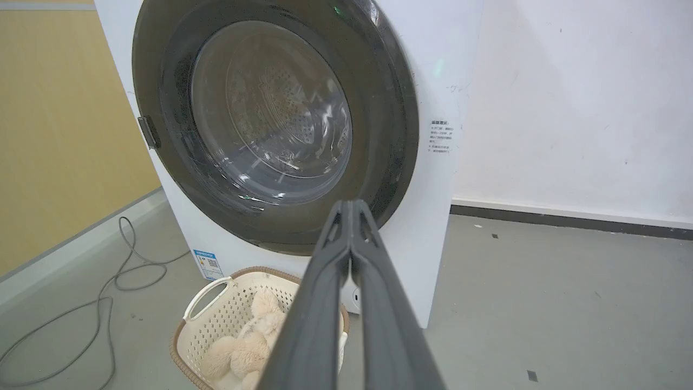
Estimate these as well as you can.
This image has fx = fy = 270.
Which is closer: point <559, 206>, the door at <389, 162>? the door at <389, 162>
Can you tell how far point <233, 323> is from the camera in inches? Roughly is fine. 23 inches
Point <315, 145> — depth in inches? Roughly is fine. 19 inches
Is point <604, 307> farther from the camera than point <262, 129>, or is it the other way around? point <604, 307>
